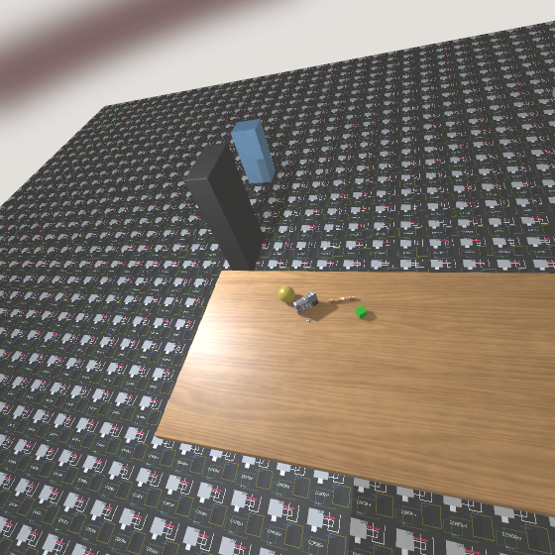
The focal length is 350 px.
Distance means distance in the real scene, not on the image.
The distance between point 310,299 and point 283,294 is 0.09 meters.
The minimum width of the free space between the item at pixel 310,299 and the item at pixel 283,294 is 0.04 meters.
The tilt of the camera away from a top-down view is 42°.
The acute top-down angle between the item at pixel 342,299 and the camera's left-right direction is 1°.
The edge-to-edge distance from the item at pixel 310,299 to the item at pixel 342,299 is 0.03 meters.
